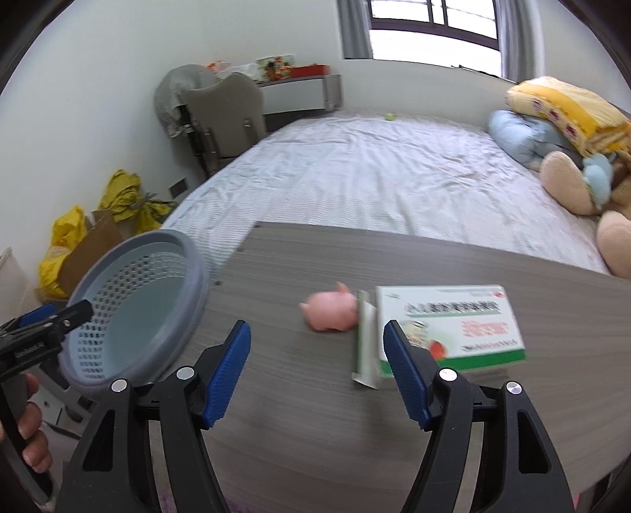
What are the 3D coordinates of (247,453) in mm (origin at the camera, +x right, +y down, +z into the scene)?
(-51, 136, 137)

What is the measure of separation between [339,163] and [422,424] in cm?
73.0

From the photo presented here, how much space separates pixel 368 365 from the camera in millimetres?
155

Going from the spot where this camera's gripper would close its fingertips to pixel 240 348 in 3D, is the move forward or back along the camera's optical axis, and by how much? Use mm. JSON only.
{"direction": "back", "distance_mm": 29}

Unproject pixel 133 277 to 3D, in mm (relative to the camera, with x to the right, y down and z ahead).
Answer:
(-324, 14, 341)

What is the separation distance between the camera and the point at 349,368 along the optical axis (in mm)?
182

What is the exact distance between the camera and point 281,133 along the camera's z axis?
101.2 cm

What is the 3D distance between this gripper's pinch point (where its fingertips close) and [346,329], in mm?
77

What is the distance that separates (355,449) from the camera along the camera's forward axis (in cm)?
13.5

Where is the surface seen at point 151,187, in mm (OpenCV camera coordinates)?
(-1039, -517, 1203)

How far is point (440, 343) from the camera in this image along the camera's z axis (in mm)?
147

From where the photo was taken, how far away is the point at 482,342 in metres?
0.14

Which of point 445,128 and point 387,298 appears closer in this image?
point 387,298

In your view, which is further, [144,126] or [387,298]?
[144,126]

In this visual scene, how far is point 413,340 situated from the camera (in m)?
0.15

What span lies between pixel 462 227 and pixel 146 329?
2.192 feet

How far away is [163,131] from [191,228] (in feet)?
4.04

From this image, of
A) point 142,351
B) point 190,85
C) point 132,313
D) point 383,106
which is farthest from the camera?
point 383,106

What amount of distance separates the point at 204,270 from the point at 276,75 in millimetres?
1577

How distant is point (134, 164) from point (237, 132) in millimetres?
665

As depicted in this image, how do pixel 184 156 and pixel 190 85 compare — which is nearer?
pixel 190 85

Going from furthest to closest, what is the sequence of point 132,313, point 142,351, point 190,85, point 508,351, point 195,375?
point 190,85, point 132,313, point 142,351, point 508,351, point 195,375

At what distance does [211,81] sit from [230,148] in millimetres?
508

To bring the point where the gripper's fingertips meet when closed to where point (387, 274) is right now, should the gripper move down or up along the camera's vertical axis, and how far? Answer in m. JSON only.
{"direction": "up", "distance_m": 0.031}

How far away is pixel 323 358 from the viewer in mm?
190

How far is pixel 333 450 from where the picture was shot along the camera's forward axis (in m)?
0.14

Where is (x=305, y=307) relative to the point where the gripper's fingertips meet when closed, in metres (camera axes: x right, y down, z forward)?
(-0.011, -0.005, 0.073)
